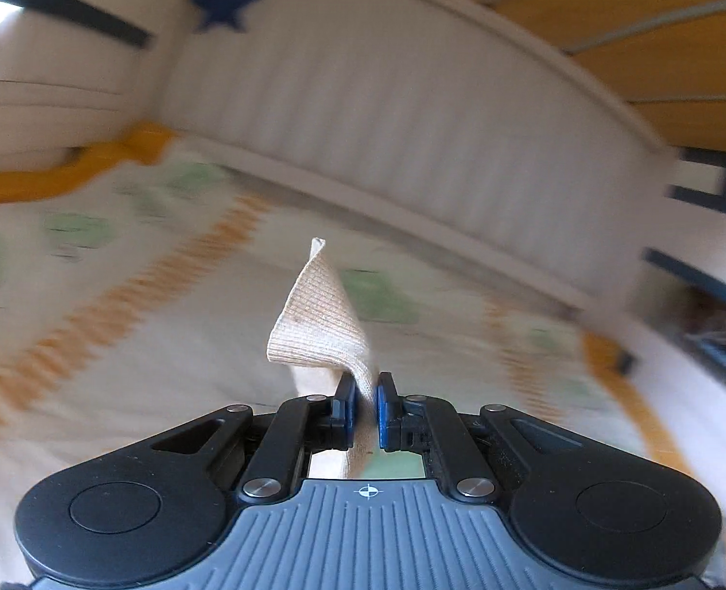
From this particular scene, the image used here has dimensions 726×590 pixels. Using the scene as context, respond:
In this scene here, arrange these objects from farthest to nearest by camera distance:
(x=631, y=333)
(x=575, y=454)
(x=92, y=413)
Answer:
(x=631, y=333), (x=92, y=413), (x=575, y=454)

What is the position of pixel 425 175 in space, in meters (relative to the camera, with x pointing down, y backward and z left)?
(-0.382, -1.099, -0.199)

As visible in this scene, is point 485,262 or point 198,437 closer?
point 198,437

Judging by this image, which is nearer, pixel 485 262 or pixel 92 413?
pixel 92 413

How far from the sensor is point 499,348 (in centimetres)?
95.4

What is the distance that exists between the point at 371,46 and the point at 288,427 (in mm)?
1188

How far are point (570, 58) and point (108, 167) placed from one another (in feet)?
4.788

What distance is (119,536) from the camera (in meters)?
0.039

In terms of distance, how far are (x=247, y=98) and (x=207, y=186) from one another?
0.335 m

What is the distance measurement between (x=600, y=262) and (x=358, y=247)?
97.6 cm

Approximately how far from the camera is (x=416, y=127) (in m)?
1.044

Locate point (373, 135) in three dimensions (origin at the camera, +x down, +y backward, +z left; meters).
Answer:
(-0.500, -1.050, -0.032)

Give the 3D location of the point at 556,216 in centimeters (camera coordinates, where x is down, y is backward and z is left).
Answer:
(-28.3, -114.7, -69.5)

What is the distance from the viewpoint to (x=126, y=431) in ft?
1.019

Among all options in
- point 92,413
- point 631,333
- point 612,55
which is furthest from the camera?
point 631,333

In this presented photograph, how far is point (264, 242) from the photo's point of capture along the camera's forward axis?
917 mm

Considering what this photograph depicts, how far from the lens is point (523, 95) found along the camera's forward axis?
39.32 inches

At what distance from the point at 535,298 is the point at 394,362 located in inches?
32.04

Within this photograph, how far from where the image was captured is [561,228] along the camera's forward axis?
3.809ft

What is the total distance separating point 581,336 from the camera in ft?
3.643

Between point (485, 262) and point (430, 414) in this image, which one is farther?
point (485, 262)

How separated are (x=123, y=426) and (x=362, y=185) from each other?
967mm

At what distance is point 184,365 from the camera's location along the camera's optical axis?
45.1cm
